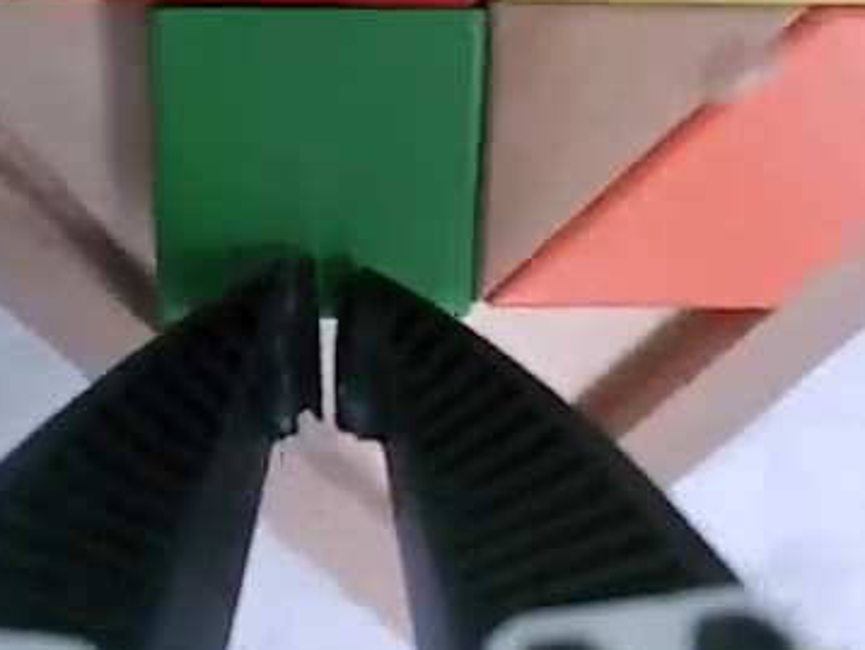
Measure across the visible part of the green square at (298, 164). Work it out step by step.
True size ≈ 3.8 cm
Opposite edges: (155, 164), (479, 164)
Apparent size = 479 - 155 = 324 px
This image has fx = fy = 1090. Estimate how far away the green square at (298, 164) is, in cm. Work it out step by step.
Depth = focal length · true size / apparent size = 1090 · 3.8 / 324 = 12.8 cm
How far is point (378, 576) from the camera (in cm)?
15.0
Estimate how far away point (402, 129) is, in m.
0.128
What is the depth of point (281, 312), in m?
0.120
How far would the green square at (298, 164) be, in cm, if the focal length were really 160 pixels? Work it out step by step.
Depth = focal length · true size / apparent size = 160 · 3.8 / 324 = 1.9 cm
